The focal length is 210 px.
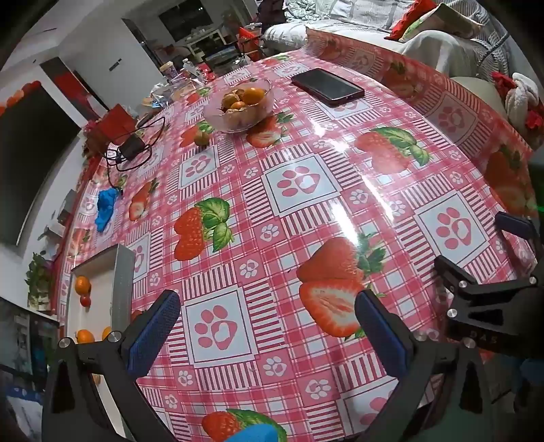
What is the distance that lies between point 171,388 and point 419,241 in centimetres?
28.1

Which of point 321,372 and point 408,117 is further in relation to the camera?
point 408,117

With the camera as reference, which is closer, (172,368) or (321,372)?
(321,372)

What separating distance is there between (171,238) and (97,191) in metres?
0.418

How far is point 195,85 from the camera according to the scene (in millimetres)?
723

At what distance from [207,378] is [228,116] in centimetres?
32.5

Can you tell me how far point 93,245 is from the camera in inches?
13.24

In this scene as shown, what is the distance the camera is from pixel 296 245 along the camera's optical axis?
0.617 feet

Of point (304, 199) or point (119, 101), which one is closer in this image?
point (304, 199)

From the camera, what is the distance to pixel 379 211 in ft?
0.573

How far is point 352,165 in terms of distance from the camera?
0.208 meters

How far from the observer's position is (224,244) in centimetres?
21.6

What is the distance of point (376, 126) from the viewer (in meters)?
0.223

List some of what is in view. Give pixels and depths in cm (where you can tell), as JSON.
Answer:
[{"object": "dark phone", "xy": [326, 86], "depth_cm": 28.6}, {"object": "table", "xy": [340, 210], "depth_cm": 18.9}, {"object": "lone small fruit", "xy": [201, 138], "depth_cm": 30.9}, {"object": "white tray", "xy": [117, 271], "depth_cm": 21.7}, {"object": "blue cloth", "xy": [105, 208], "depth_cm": 35.7}, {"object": "small red fruit", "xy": [86, 300]}]

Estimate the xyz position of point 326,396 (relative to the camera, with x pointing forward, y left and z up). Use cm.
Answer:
(11.8, -4.6, -12.6)

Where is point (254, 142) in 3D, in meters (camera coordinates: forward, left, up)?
(0.282, 0.017, 0.129)

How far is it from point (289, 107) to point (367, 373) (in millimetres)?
364

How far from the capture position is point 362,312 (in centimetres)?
9.6
